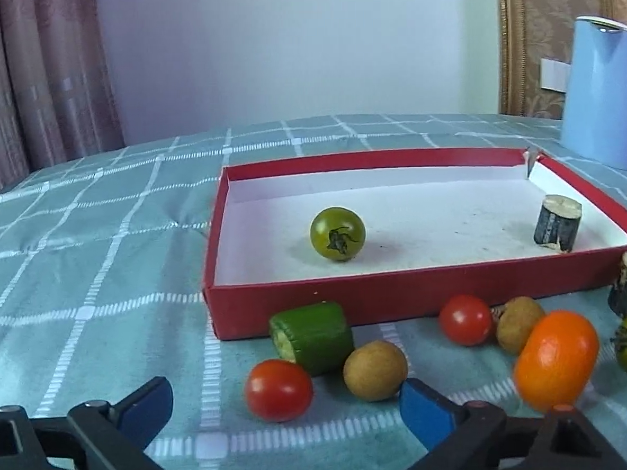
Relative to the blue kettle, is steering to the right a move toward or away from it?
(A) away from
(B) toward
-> (B)
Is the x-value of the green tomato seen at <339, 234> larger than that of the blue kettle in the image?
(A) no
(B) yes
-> (A)
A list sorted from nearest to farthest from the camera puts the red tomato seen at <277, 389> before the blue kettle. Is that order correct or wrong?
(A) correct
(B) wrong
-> (A)
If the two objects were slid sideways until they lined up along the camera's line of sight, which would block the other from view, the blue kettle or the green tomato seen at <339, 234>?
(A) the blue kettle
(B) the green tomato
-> (B)
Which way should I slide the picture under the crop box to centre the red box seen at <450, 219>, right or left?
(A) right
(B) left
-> (B)
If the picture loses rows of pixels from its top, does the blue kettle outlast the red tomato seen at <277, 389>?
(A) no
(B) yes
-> (A)
